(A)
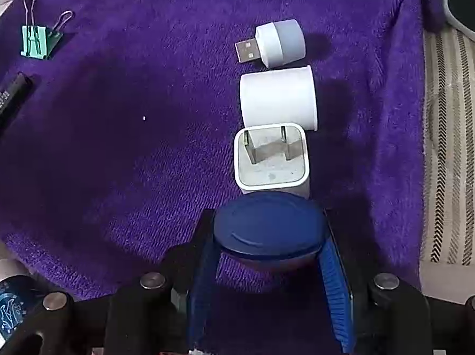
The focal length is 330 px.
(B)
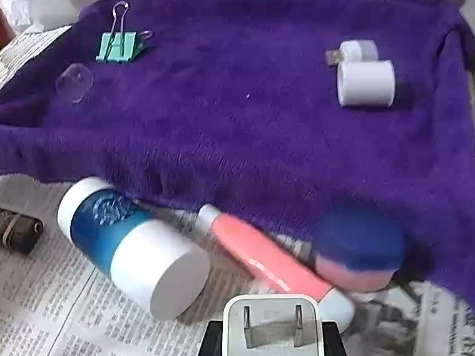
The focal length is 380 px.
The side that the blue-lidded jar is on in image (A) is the left.
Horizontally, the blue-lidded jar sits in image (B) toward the right.
